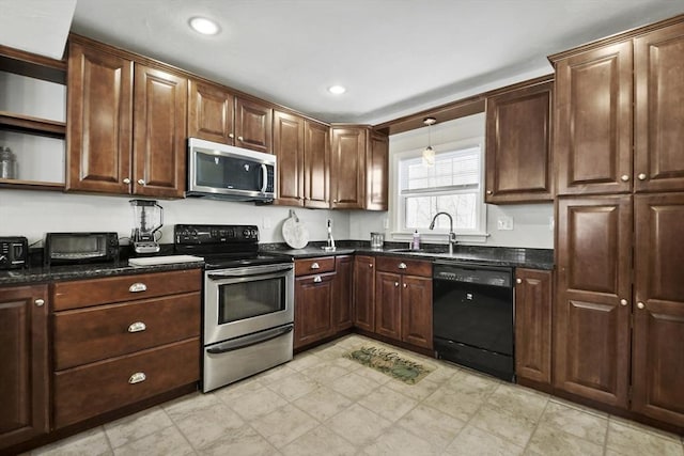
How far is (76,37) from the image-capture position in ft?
6.66

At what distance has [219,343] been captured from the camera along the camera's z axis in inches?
92.4

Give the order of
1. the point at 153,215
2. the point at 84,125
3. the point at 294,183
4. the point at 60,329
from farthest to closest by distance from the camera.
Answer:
the point at 294,183 > the point at 153,215 > the point at 84,125 > the point at 60,329

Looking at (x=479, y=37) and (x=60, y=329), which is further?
(x=479, y=37)

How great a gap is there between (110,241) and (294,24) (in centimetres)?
196

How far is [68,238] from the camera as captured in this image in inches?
84.0

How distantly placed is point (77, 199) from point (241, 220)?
1.29 metres

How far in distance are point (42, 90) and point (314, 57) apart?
1.91 meters

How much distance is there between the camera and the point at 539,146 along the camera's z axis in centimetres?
253

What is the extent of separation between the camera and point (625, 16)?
6.63 feet

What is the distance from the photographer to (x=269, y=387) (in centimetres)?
239

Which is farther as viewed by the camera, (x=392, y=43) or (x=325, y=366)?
(x=325, y=366)

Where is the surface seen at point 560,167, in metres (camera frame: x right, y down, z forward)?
(1.52, -0.42, 2.22)

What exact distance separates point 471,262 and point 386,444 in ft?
4.84

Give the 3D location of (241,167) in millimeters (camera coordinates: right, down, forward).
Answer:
(-881, -532, 2797)

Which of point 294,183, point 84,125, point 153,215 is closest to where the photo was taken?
point 84,125

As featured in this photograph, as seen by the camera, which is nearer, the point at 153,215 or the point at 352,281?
the point at 153,215

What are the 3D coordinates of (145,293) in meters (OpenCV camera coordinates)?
(-1.25, 0.41, 2.04)

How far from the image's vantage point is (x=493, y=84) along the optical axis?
2.99 meters

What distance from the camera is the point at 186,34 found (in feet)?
7.26

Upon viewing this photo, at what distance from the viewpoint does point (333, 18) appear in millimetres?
2049

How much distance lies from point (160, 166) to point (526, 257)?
10.1 ft

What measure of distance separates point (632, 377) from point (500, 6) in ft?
7.85
